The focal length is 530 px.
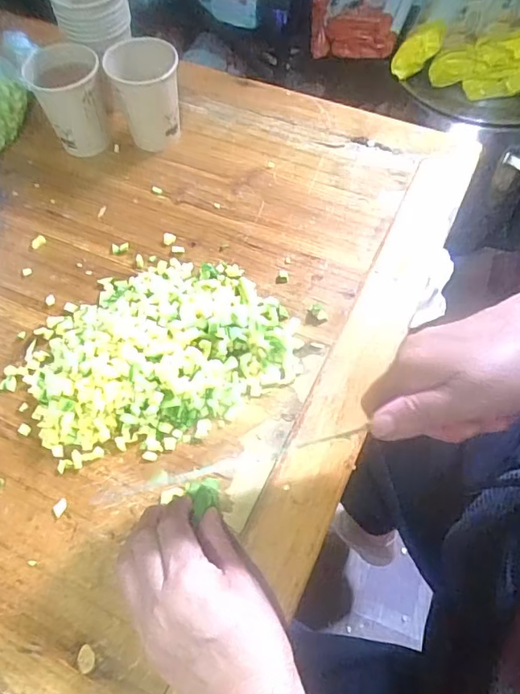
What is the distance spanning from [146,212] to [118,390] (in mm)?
215

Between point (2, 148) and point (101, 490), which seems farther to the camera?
point (2, 148)

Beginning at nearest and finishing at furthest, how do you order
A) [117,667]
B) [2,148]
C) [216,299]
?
1. [117,667]
2. [216,299]
3. [2,148]

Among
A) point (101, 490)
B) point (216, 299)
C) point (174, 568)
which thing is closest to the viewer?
point (174, 568)

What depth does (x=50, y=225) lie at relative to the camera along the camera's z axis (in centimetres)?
52.7

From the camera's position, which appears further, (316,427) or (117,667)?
(316,427)

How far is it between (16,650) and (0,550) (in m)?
0.068

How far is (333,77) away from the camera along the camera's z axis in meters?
1.212

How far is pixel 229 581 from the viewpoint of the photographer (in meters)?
0.316

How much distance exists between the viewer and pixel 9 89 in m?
0.578

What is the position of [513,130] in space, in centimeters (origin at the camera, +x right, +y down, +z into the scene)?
(47.5, -40.6, 99.4)

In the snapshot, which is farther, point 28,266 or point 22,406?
point 28,266

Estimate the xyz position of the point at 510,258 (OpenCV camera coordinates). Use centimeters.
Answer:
(64.4, -22.6, 136.4)

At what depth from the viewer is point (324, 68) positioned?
118.4 centimetres

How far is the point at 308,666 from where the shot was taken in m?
0.443

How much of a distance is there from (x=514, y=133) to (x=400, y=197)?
631mm

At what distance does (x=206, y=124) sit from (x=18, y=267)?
26.2 cm

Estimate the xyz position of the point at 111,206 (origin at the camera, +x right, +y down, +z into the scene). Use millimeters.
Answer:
(-151, -143, 536)

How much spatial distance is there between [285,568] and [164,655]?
0.099 metres

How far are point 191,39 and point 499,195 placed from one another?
794 millimetres

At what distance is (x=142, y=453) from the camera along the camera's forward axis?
1.328ft

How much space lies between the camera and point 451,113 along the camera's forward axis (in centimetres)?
102.1

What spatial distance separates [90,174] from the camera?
21.89 inches
